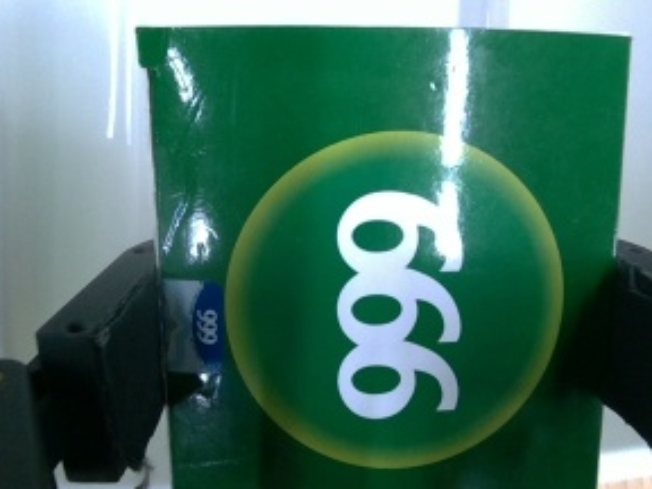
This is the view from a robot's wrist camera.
Could you work out the distance between point (548, 96) and point (372, 225)?
A. 8.4 centimeters
B. 3.4 centimeters
C. 5.3 centimeters
D. 13.3 centimeters
B.

What distance separates point (548, 96) from the camera?
A. 12.4 centimeters
B. 4.4 centimeters
C. 7.4 centimeters
C.

is point (311, 175) closer than 3 centimeters to the camera
A. Yes
B. No
B.

How much further away from here is point (209, 10) than point (234, 130)?
A. 13.8 centimeters
B. 30.1 centimeters
A.

Please tell me the depth of point (89, 48) as seen from the camera.
A. 6.1 centimeters
B. 11.3 centimeters
C. 20.6 centimeters
D. 37.8 centimeters
C.

Compute the depth of point (381, 157) in camera coordinates.
A. 12.0 centimeters
B. 31.8 centimeters
C. 7.4 centimeters
D. 19.5 centimeters
C.

Depth reading at point (372, 225)?
A. 2.0 centimeters
B. 3.9 centimeters
C. 7.5 centimeters
C.

